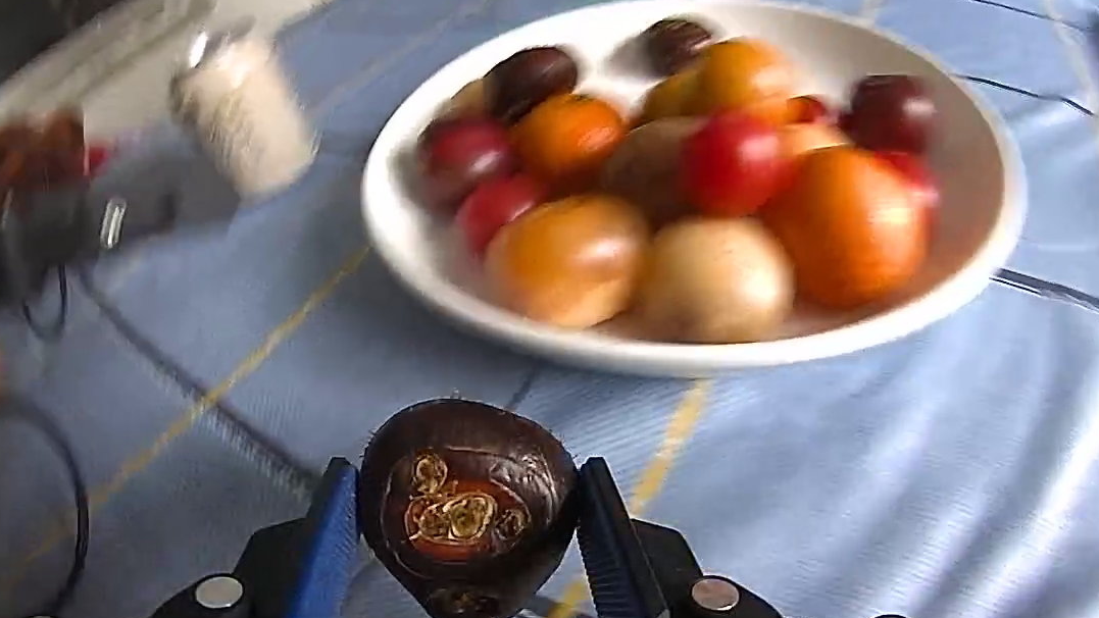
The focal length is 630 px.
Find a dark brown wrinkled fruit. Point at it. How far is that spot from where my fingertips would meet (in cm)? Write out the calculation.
Where the fingertips would meet: pixel (475, 489), depth ≈ 12.9 cm
Dark brown wrinkled fruit: pixel (468, 511), depth ≈ 10.9 cm
Forward = object depth - fingertip depth = 10.9 - 12.9 = -2.0 cm
Right of the fingertips ≈ -0.1 cm
Down from the fingertips ≈ -0.2 cm
Total distance = sqrt(forward^2 + right^2 + down^2) = sqrt((-2.0)^2 + (-0.1)^2 + (-0.2)^2) = 2.0 cm
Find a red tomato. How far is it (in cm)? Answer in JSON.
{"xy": [735, 165], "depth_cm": 15.3}
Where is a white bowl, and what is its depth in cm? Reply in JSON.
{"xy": [973, 161], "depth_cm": 17.4}
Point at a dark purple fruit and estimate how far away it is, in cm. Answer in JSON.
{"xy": [537, 73], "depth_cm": 22.6}
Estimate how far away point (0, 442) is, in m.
0.255
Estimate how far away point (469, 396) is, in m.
0.202
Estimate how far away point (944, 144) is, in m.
0.194
